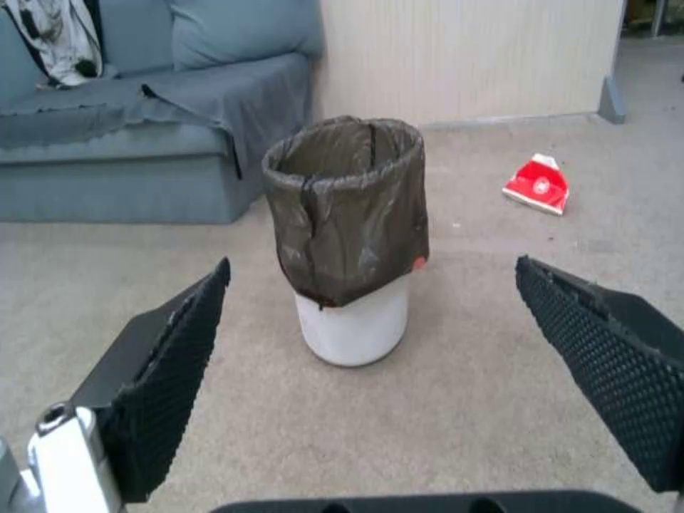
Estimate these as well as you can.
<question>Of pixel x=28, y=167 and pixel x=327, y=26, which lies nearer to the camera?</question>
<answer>Pixel x=28, y=167.</answer>
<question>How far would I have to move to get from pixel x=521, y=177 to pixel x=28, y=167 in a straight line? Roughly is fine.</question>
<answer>63 in.</answer>
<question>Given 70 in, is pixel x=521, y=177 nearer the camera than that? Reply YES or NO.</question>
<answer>YES.</answer>
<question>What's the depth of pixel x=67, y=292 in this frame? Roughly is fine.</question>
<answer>35 in.</answer>
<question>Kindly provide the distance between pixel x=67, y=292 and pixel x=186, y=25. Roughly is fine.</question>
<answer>40 in.</answer>
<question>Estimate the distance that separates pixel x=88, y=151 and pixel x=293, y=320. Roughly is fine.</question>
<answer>36 in.</answer>
